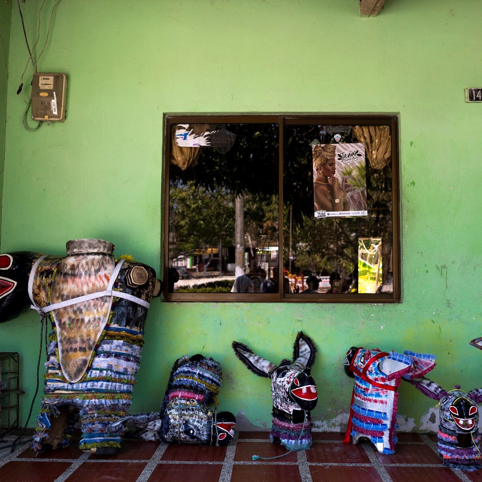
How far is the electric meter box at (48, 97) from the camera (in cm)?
357.8
